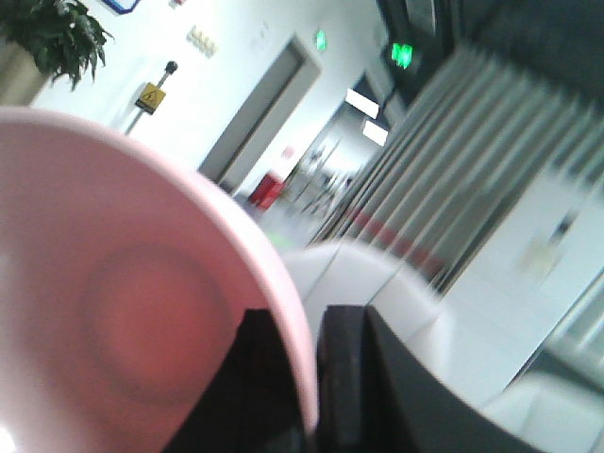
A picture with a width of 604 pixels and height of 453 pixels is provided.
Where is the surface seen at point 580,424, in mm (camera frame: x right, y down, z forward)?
(568, 421, 942)

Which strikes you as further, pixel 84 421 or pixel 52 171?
pixel 84 421

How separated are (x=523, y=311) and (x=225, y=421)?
281.1 cm

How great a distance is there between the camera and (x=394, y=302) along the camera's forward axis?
1113mm

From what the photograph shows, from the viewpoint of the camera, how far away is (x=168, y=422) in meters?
0.157

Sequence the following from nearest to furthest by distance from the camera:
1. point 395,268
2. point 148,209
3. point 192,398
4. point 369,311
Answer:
point 369,311
point 148,209
point 192,398
point 395,268

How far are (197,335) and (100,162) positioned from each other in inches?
2.69

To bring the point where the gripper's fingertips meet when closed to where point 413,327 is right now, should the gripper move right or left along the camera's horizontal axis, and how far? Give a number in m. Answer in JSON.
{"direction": "right", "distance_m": 0.257}

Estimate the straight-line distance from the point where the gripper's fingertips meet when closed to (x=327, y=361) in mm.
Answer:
26

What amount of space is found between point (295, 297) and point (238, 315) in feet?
0.168

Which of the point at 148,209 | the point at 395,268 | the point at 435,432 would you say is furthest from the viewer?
the point at 395,268

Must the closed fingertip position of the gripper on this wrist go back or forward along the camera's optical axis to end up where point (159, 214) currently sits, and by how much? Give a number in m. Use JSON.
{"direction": "forward", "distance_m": 0.022}

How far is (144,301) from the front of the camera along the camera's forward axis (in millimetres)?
157

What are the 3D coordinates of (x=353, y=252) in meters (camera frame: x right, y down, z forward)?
(0.137, 0.094, 1.173)

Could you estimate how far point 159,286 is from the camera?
156 mm

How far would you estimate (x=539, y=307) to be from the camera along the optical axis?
2527 mm

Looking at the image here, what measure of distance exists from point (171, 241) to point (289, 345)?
0.241 feet

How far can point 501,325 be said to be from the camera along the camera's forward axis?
258.0 centimetres

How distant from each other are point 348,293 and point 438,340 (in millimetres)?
230

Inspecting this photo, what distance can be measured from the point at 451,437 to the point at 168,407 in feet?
0.386

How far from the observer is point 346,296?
3.702 ft

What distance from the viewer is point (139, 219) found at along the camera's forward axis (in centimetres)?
14.3

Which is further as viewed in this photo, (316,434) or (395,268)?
(395,268)

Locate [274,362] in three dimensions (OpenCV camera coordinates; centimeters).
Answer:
(-0.5, 2.8, 8.9)

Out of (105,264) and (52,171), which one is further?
(105,264)

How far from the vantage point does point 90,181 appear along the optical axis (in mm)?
128

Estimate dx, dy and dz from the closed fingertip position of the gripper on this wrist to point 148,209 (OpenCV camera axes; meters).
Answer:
(-0.047, -0.034, 0.021)
